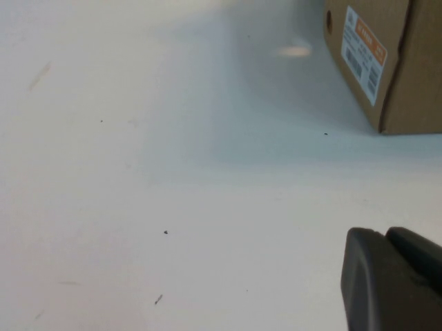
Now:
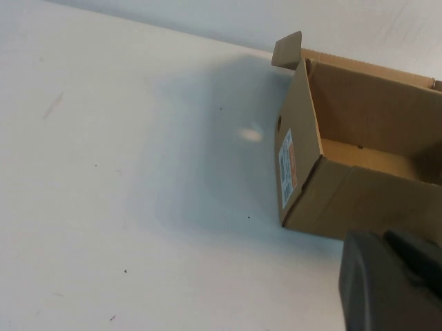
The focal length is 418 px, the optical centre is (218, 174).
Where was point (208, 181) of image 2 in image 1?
[255, 107]
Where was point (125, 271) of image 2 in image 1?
[164, 232]
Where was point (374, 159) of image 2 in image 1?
out of view
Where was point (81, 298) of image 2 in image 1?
[104, 282]
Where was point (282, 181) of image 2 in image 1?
[359, 75]
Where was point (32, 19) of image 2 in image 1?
[10, 10]
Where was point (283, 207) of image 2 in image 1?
[373, 103]
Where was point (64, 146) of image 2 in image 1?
[57, 110]
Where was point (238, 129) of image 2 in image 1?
[277, 50]
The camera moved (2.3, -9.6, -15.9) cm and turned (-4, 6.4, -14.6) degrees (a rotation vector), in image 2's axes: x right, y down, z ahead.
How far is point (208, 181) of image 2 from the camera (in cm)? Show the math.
Match in image 1: (255, 107)
Lens distortion: small
Corrected for the turn = (255, 107) rotated by (4, -6.4, 14.6) degrees = (228, 83)
Parallax in y = 83 - 181 = -98 px
Pixels from centre = 83 - 174 = -91 px
Depth = (focal length * move down - pixels from centre * move ahead) / parallax = (418 * (-9.6) - (-91) * (-15.9)) / (-98) = (-4012.8 - 1446.9) / (-98) = -5459.7 / (-98) = 55.7 cm
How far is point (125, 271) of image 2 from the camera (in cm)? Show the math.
Match in image 1: (164, 232)
Lens distortion: small
Corrected for the turn = (164, 232) rotated by (4, -6.4, 14.6) degrees = (107, 182)
Parallax in y = 182 - 271 = -89 px
Pixels from centre = 182 - 174 = 8 px
Depth = (focal length * move down - pixels from centre * move ahead) / parallax = (418 * (-9.6) - 8 * (-15.9)) / (-89) = (-4012.8 - (-127.2)) / (-89) = -3885.6 / (-89) = 43.7 cm
